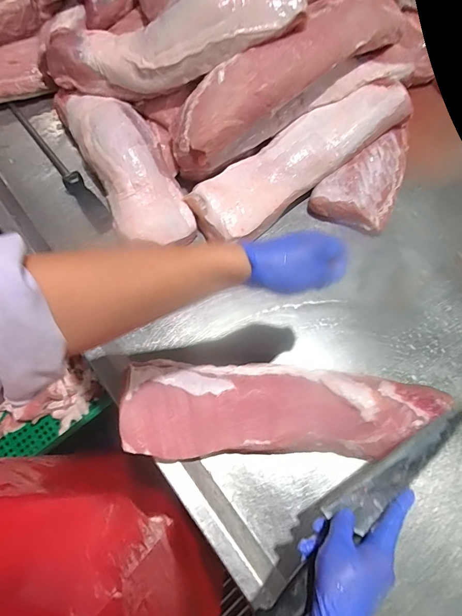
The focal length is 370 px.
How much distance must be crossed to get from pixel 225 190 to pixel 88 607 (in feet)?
1.91

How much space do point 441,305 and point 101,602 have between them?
2.043 ft

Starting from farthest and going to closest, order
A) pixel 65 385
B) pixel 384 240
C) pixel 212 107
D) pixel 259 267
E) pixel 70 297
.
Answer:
pixel 65 385 > pixel 384 240 > pixel 212 107 > pixel 259 267 > pixel 70 297

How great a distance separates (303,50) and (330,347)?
49.0 centimetres

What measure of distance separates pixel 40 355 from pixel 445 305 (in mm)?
620

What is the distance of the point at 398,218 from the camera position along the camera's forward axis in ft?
2.28

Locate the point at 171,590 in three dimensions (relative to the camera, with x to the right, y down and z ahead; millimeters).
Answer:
(-59, 280, 371)

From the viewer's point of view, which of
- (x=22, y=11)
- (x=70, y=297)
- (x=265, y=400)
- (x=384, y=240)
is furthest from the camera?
(x=22, y=11)

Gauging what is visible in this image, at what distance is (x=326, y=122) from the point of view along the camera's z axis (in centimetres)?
67.9

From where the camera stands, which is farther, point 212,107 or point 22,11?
point 22,11

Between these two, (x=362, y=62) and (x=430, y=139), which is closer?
(x=362, y=62)

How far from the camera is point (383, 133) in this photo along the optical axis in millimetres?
689

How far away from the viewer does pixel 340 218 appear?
0.69 metres

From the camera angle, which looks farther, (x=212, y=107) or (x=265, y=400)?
(x=212, y=107)

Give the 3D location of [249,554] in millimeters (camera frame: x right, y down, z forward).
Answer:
(25, 322, 487)

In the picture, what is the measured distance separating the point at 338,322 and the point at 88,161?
530 millimetres

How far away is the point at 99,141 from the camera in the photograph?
0.66 meters

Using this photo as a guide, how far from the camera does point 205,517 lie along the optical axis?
49.5cm

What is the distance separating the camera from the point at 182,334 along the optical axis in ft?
2.01

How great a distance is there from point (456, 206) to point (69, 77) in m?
0.76

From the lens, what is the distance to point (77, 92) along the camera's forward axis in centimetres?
70.0

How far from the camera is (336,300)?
633mm

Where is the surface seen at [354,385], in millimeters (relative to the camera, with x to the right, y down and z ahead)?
(173, 109, 523)
